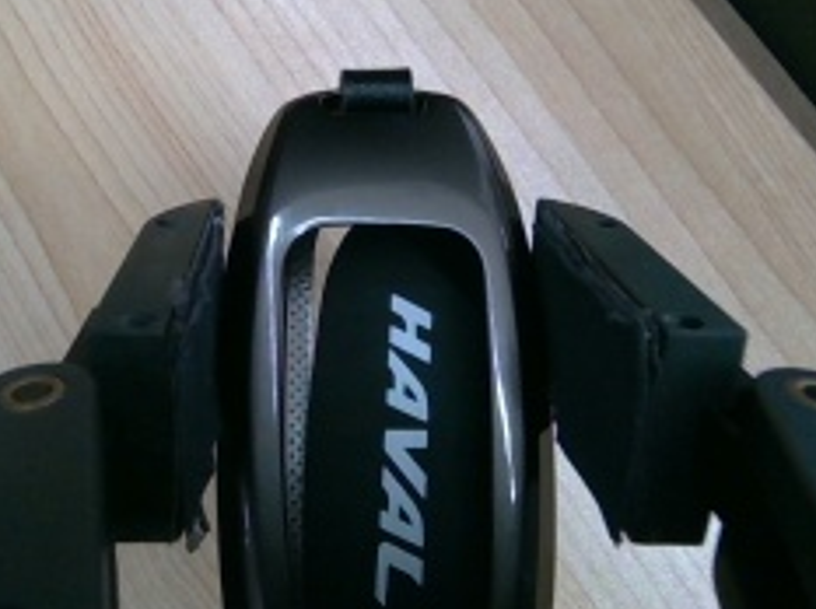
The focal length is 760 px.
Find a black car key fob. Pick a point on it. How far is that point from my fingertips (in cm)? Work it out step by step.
Where the fingertips would meet: at (374, 260), depth ≈ 11.2 cm
Black car key fob: at (379, 376), depth ≈ 8.1 cm
Ahead = object depth - fingertip depth = 8.1 - 11.2 = -3.1 cm
Right of the fingertips ≈ -0.2 cm
Down from the fingertips ≈ 1.1 cm
Total distance = √(ahead² + right² + down²) = √((-3.1)² + (-0.2)² + 1.1²) = 3.3 cm
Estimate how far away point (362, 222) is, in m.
0.09
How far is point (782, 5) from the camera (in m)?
0.18
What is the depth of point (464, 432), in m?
0.08
